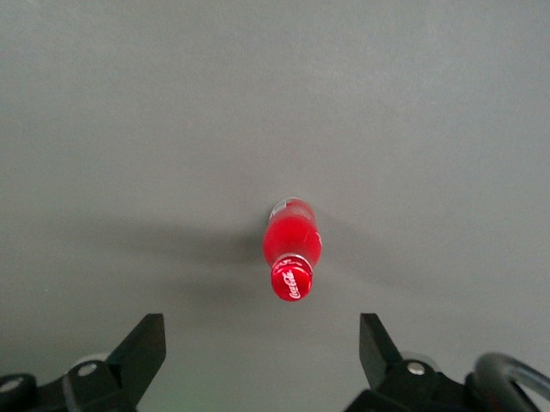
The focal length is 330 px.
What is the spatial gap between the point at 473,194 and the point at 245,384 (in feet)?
1.217

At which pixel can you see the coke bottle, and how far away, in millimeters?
[292, 250], 235 millimeters

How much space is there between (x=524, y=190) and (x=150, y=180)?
1.414ft

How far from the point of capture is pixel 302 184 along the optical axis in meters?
0.380

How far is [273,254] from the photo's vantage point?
0.818ft

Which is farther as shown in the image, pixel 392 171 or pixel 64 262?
pixel 64 262

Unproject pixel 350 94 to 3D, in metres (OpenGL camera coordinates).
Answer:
(0.078, 0.122, -0.361)

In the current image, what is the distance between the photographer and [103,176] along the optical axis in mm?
382

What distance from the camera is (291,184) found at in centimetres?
38.0

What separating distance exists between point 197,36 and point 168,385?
1.419ft

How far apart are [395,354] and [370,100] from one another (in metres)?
0.310

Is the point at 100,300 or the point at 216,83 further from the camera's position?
the point at 100,300

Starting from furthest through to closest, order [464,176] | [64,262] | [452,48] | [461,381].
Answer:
[461,381] > [64,262] > [464,176] > [452,48]

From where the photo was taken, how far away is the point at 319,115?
14.40 inches

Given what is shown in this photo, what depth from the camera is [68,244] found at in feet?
1.306

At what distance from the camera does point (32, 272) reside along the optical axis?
0.406 m

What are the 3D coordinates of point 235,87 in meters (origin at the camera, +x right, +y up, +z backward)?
(-0.048, 0.130, -0.361)

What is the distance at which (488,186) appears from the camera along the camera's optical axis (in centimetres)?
37.7
